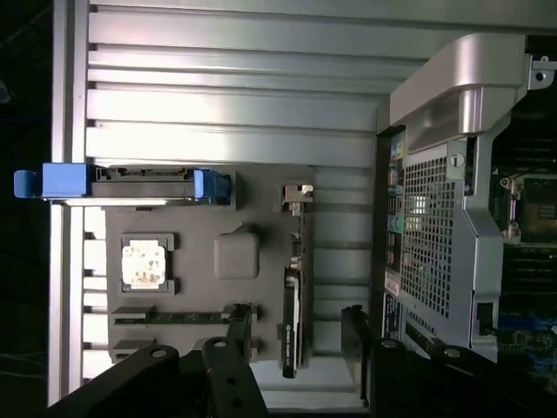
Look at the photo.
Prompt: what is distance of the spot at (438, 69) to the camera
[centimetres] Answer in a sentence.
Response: The depth of the spot at (438, 69) is 22.6 centimetres.

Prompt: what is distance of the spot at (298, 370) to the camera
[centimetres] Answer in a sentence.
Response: The depth of the spot at (298, 370) is 37.3 centimetres.

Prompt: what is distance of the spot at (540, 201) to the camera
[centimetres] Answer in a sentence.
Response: The depth of the spot at (540, 201) is 35.1 centimetres.

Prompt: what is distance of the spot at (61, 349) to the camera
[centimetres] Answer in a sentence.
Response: The depth of the spot at (61, 349) is 36.8 centimetres.

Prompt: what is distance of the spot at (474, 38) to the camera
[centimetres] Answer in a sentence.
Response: The depth of the spot at (474, 38) is 20.0 centimetres.

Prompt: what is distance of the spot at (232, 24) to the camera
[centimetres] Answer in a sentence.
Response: The depth of the spot at (232, 24) is 36.1 centimetres.

